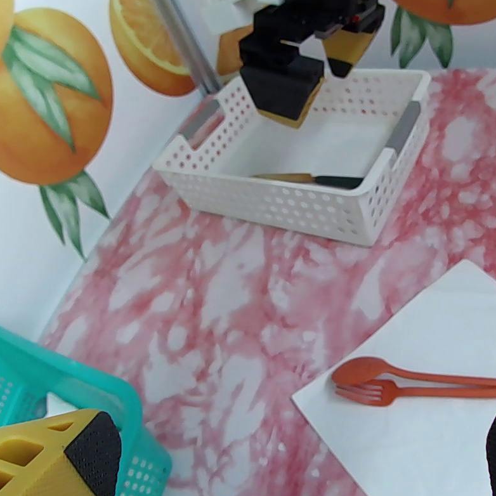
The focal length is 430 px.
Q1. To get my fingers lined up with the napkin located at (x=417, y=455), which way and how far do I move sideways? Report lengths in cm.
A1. Right by 9.4 cm

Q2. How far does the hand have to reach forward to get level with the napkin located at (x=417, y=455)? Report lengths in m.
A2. 0.103 m

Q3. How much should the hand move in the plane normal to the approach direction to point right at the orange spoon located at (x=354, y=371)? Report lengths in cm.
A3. Right by 5.3 cm and down by 15.6 cm

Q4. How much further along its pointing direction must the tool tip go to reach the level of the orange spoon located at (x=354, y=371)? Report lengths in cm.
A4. 16.7 cm

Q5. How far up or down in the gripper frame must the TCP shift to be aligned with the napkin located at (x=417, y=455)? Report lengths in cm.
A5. Down by 18.7 cm

